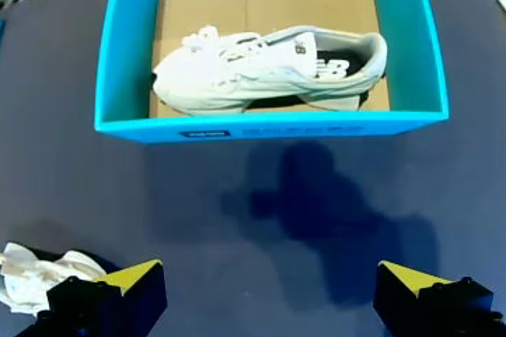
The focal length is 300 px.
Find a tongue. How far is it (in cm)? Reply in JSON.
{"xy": [297, 52], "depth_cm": 30.4}
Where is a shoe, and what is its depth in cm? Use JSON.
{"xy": [216, 74], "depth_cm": 31.9}
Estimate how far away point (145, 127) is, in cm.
27.0
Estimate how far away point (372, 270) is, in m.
0.41
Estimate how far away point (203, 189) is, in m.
0.40
